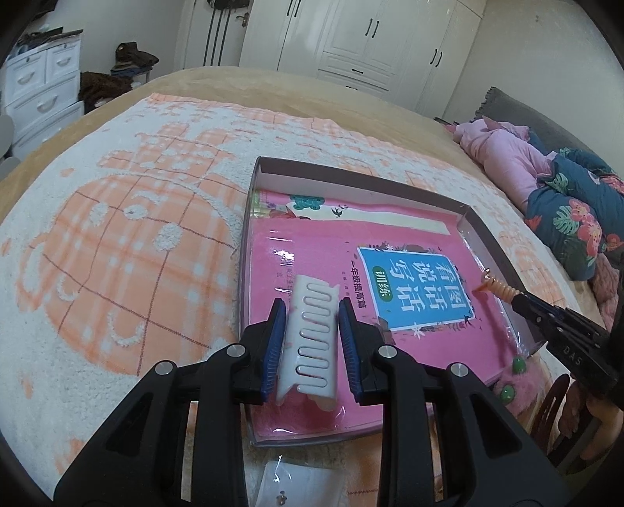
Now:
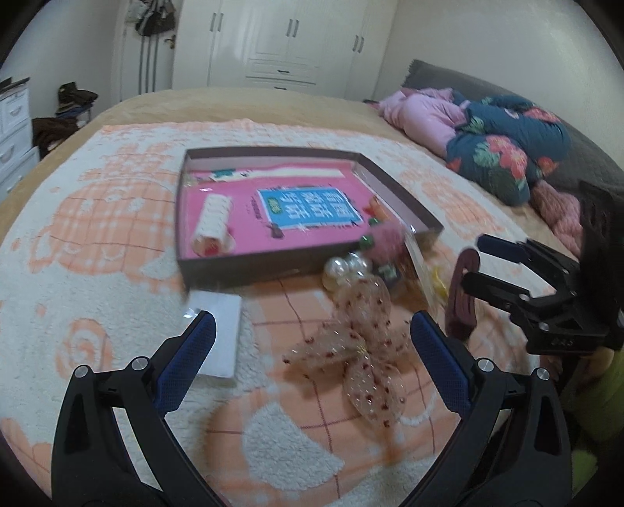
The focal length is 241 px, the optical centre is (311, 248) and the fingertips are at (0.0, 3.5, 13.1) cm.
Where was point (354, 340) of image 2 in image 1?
out of view
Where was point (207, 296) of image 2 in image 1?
[295, 472]
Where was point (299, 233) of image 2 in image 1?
[413, 341]
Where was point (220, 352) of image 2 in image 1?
out of view
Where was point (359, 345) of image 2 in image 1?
out of view
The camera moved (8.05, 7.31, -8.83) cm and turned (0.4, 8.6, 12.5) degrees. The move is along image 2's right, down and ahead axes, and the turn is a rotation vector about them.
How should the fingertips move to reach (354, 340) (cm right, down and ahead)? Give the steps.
Same point in image 1: out of view, so can't triangulate
Estimated depth ≈ 14.1 cm
Right of the camera ≈ 2.6 cm
Down from the camera ≈ 5.7 cm
From the fingertips = (right, down, depth) − fingertips = (2.6, 5.7, 14.1) − (0.0, 3.5, 13.1) = (2.6, 2.2, 1.0) cm
Between the fingers? no
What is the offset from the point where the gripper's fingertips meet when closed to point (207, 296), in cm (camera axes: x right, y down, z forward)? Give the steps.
Same point in image 1: (295, 472)
Lens distortion: too large to triangulate
Estimated depth ≈ 16.2 cm
Right of the camera ≈ -7.6 cm
Down from the camera ≈ 3.5 cm
From the fingertips = (right, down, depth) − fingertips = (-7.6, 3.5, 16.2) − (0.0, 3.5, 13.1) = (-7.6, 0.0, 3.1) cm
Between the fingers? no
